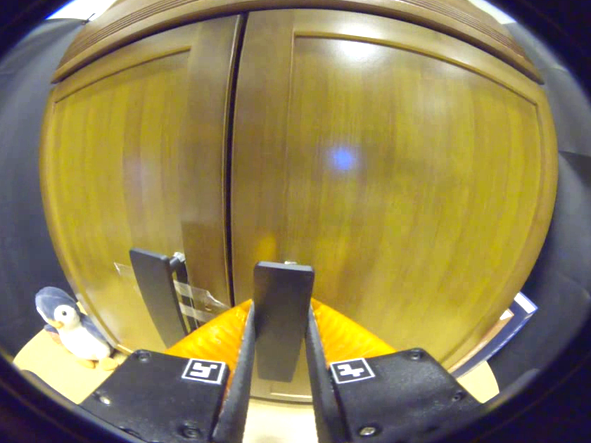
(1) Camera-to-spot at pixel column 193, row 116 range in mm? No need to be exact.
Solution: around 114 millimeters
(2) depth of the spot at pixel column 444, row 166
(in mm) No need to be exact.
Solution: around 114 millimeters
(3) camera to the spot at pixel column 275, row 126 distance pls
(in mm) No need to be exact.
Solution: around 115 millimeters
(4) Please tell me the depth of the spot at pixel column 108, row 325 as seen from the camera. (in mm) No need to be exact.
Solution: around 231 millimeters
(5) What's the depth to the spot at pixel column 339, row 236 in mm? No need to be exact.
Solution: around 136 millimeters
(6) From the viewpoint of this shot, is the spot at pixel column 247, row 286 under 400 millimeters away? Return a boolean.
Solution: true
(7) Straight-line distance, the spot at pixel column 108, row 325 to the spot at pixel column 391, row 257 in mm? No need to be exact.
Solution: around 411 millimeters
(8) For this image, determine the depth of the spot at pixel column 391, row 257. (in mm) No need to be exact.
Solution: around 139 millimeters
